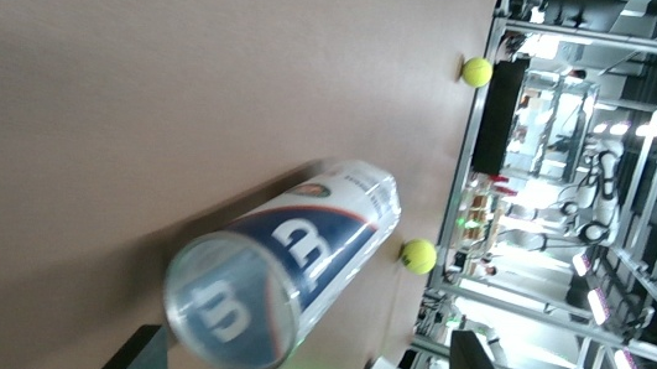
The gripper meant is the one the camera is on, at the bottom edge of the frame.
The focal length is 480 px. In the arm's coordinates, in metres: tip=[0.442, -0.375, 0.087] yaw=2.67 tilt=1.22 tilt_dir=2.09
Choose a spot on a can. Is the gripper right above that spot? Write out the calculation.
Can: pixel (292, 269)
Spot straight below the gripper: (95, 273)
Offset right in the picture ≈ 0.057 m
Offset up in the picture ≈ -0.030 m
Picture right, in the arm's axes = (cos(yaw), sin(yaw)) = (cos(2.67), sin(2.67)) = (-0.891, 0.454)
Picture up, in the arm's axes = (-sin(yaw), cos(yaw)) = (-0.454, -0.891)
Move = offset right × picture right + offset up × picture up = 0.057 × (-0.891, 0.454) + (-0.030) × (-0.454, -0.891) = (-0.037, 0.053) m
Goal = tip + move = (0.442, -0.375) + (-0.037, 0.053) = (0.405, -0.322) m
Distance to move = √((-0.037)² + 0.053²) = 0.065 m
Lined up (within 0.02 m)? 0.065 ≥ 0.02, so no
